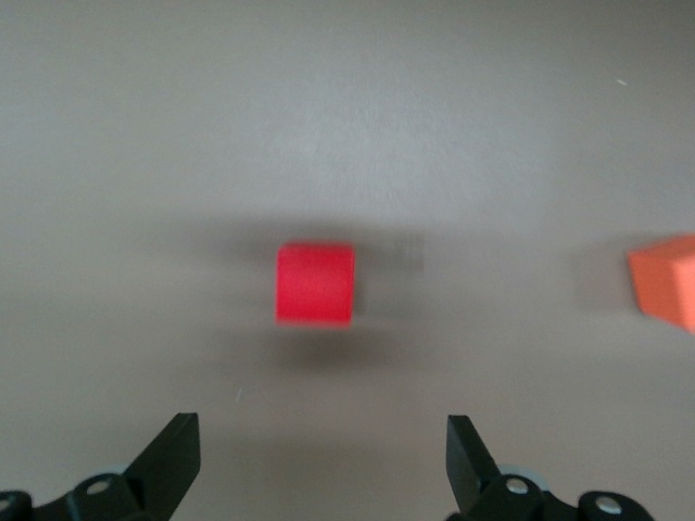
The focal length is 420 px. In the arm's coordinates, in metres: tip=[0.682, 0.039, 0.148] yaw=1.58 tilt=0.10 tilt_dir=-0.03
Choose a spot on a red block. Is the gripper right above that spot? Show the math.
Red block: pixel (315, 271)
Where the gripper would land: (335, 325)
Gap right in the picture ≈ -0.013 m
Gap up in the picture ≈ 0.036 m
Picture right, in the arm's axes = (cos(yaw), sin(yaw)) = (cos(1.58), sin(1.58)) = (-0.009, 1.000)
Picture up, in the arm's axes = (-sin(yaw), cos(yaw)) = (-1.000, -0.009)
Move = gap right · picture right + gap up · picture up = -0.013 · (-0.009, 1.000) + 0.036 · (-1.000, -0.009) = (-0.036, -0.013) m
Target = tip + move = (0.682, 0.039) + (-0.036, -0.013) = (0.646, 0.026) m
Distance to move = √((-0.036)² + (-0.013)²) = 0.038 m
Lined up (within 0.02 m)? 0.038 ≥ 0.02, so no
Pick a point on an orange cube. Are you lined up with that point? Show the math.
Orange cube: pixel (662, 266)
Where the gripper would land: (335, 325)
Gap right in the picture ≈ 0.222 m
Gap up in the picture ≈ 0.033 m
Picture right, in the arm's axes = (cos(yaw), sin(yaw)) = (cos(1.58), sin(1.58)) = (-0.009, 1.000)
Picture up, in the arm's axes = (-sin(yaw), cos(yaw)) = (-1.000, -0.009)
Move = gap right · picture right + gap up · picture up = 0.222 · (-0.009, 1.000) + 0.033 · (-1.000, -0.009) = (-0.035, 0.222) m
Target = tip + move = (0.682, 0.039) + (-0.035, 0.222) = (0.647, 0.261) m
Distance to move = √((-0.035)² + 0.222²) = 0.225 m
Lined up (within 0.02 m)? 0.225 ≥ 0.02, so no
